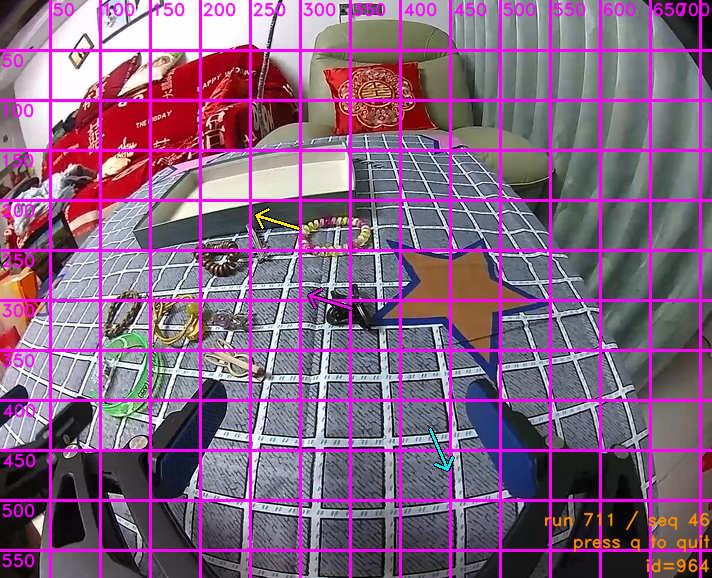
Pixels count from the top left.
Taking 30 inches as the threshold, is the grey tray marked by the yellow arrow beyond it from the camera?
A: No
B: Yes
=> A
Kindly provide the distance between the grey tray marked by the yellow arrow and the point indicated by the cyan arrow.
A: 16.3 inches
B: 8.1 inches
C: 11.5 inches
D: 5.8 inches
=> C
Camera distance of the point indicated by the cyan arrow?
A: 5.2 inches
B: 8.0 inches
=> A
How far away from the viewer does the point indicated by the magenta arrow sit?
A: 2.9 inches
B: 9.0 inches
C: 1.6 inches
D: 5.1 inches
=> B
